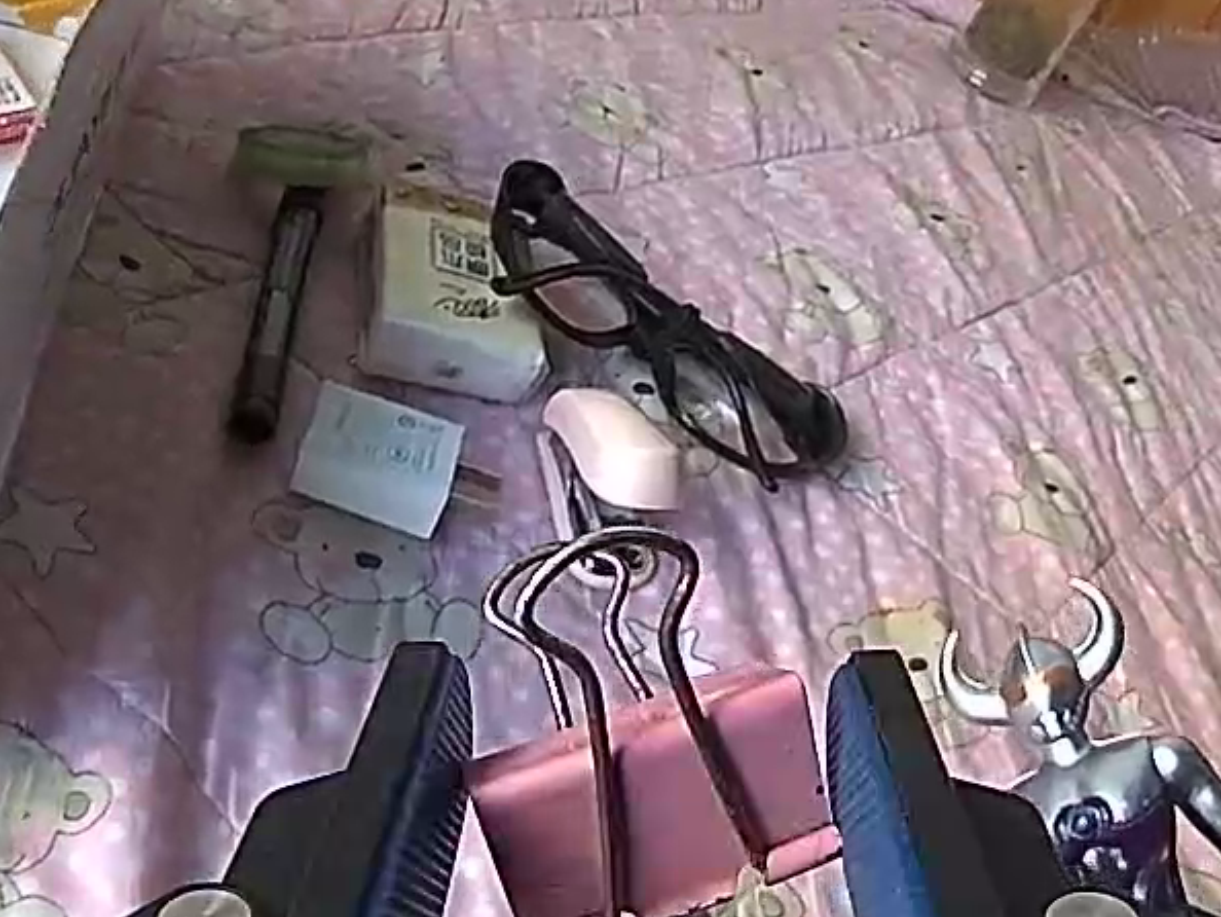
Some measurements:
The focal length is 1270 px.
- If the photo were cut vertically halfway between the white packet at x=451, y=299 and the pink binder clip, would the white packet at x=451, y=299 be on the left or right piece?
- Left
- A puck slides from the white charger horizontally toward the left border of the image. Will it go over the image's central vertical line?
- No
- To make 'the white packet at x=451, y=299 is ___ the camera than the pink binder clip' true, which would you put in the blank, closer to or farther from?
- Farther from
- A laser rangefinder at the camera fires one pulse that strikes both the pink binder clip and the white charger. Does the reflection off the pink binder clip come back later?
- No
- Seen by the camera, which item is not farther left, the white charger or the pink binder clip?
- The pink binder clip
- Which of the pink binder clip or the white charger leaves more empty space between itself and the bottom of the image?
- The white charger
